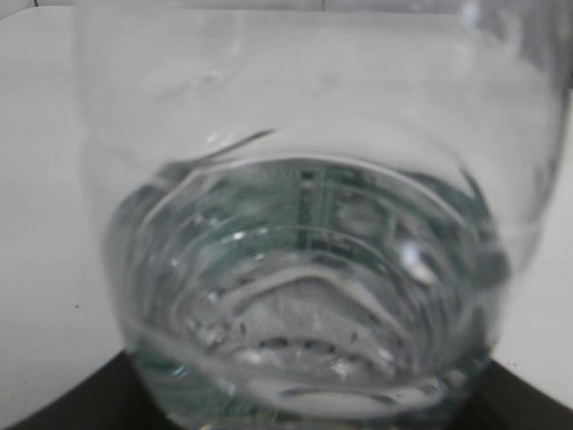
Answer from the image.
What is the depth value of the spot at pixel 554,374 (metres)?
0.155 m.
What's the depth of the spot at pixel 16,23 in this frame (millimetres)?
483 mm.
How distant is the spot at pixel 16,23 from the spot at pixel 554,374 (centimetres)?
56.7 cm.
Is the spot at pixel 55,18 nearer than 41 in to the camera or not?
Yes.
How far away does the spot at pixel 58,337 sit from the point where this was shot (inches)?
6.5 in.
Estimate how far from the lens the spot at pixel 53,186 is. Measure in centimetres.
24.1 cm.
